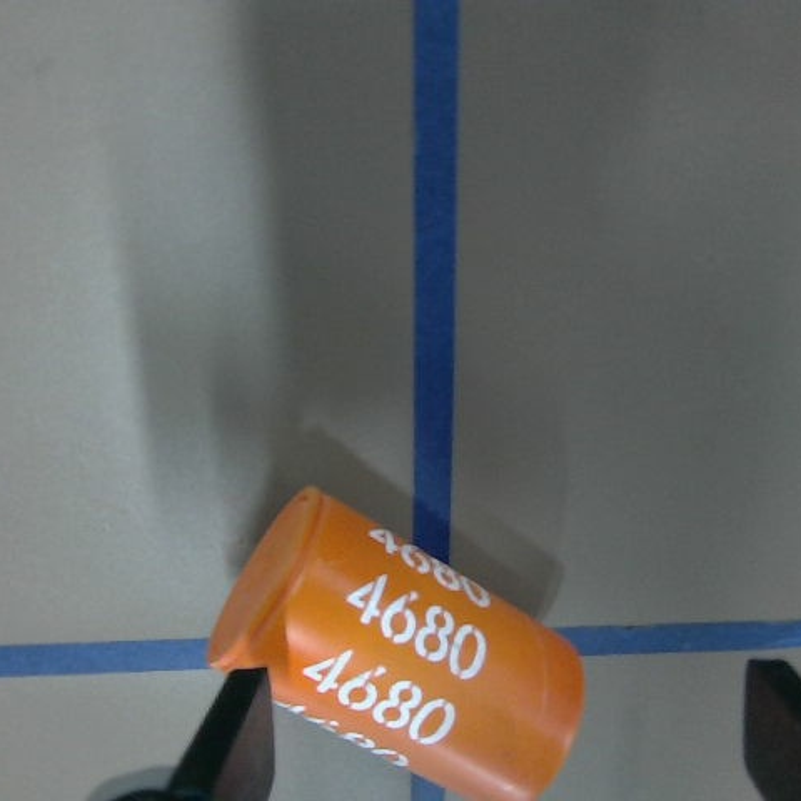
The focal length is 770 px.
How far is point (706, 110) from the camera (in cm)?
17.7
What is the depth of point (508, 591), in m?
0.21
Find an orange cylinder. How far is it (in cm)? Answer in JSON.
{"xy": [382, 646], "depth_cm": 15.6}
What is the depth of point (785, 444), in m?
0.21
